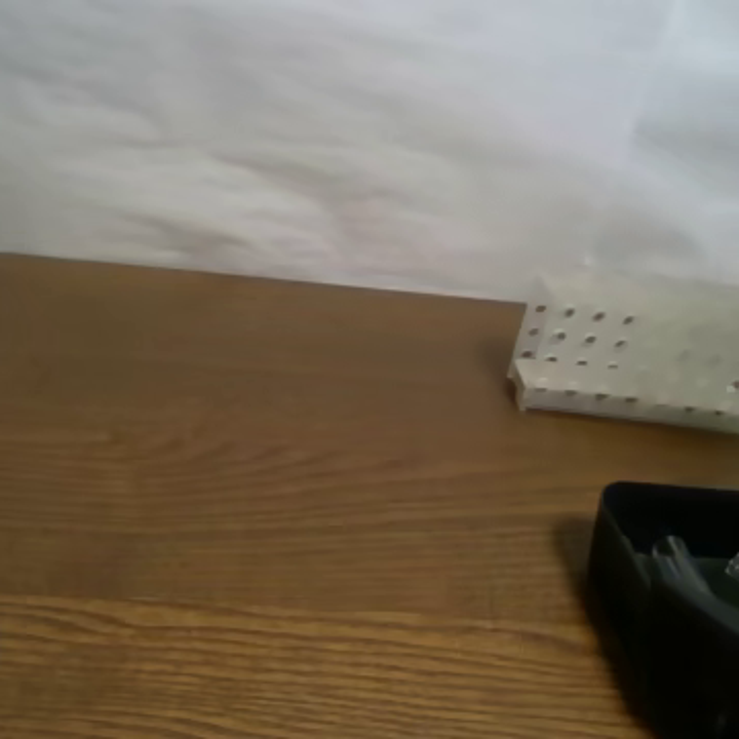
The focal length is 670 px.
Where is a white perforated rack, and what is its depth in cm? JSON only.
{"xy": [662, 349], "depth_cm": 46.6}
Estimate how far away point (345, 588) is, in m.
0.32
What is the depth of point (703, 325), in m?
0.46
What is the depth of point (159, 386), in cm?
45.6
